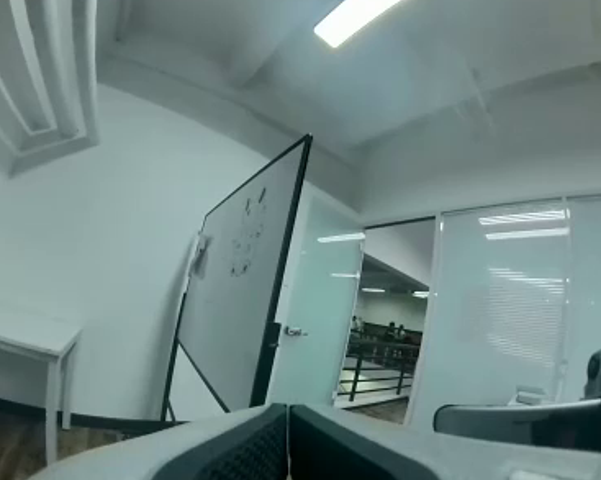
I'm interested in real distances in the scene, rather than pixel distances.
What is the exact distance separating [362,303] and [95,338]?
3432 mm

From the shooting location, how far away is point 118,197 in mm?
1575

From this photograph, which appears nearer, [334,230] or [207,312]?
[207,312]

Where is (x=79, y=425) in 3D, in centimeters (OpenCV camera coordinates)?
(-162.7, 127.6, 108.5)

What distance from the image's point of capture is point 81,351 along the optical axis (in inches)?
48.73

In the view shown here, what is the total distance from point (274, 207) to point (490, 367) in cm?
212.3

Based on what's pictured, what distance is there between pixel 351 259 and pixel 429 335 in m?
1.22

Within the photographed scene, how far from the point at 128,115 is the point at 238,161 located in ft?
3.29

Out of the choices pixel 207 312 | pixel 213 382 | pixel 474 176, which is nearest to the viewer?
pixel 213 382

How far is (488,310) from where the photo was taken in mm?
1767

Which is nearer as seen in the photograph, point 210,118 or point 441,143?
point 210,118

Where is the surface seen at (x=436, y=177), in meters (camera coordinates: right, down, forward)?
(1.497, -0.726, 2.604)

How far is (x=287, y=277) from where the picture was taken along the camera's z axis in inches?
91.10

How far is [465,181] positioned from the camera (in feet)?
7.69

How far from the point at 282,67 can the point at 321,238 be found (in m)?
1.84

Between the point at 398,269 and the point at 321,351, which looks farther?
the point at 398,269

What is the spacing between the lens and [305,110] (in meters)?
2.88

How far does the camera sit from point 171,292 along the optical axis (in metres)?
1.70

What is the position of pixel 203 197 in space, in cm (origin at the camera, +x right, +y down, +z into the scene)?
(-78.6, -36.7, 197.2)

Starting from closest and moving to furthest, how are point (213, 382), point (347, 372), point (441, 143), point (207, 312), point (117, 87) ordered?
point (213, 382), point (207, 312), point (117, 87), point (441, 143), point (347, 372)

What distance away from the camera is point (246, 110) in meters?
2.42

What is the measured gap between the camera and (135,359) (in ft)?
4.77

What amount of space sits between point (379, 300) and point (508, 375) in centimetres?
252.5
